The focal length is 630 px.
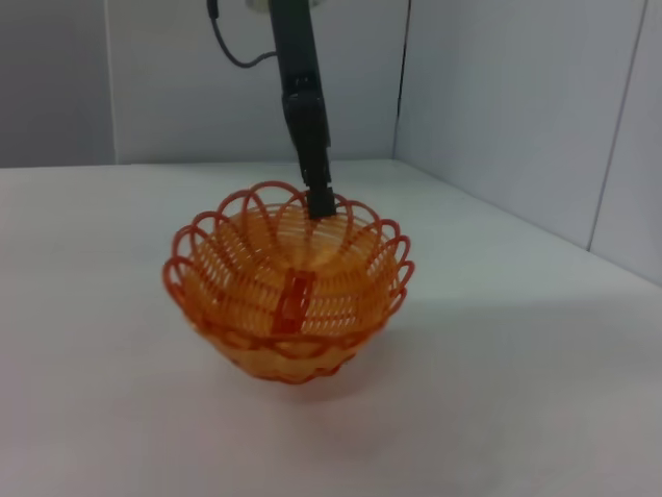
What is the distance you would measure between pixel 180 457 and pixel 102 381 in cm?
8.3

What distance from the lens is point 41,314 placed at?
0.43 metres

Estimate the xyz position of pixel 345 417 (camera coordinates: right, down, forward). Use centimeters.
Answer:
(0.8, 9.2, 34.5)

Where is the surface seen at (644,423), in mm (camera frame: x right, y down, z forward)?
(178, 99, 359)

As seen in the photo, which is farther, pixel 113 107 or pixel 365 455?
pixel 113 107

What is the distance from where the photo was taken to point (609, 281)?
1.826 ft

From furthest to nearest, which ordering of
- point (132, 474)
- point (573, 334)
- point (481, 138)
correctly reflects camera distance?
point (481, 138) > point (573, 334) > point (132, 474)

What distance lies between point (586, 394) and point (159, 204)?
0.46m

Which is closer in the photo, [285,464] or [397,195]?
[285,464]

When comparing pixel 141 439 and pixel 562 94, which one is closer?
pixel 141 439

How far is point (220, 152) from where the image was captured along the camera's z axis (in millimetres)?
874

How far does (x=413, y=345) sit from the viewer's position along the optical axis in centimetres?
42.5

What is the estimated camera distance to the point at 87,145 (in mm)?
888

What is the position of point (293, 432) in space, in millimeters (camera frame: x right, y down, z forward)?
(-20, 96, 329)

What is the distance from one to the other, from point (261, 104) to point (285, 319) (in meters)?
0.54

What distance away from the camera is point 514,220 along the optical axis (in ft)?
2.33

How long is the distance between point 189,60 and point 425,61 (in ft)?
1.04

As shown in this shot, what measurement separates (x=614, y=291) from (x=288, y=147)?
51.0cm

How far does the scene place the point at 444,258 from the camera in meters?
0.58

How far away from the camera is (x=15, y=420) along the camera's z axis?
1.067 ft

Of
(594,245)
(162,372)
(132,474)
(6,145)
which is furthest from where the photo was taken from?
(6,145)

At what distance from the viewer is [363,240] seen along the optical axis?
426 mm

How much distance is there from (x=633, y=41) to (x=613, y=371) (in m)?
0.32
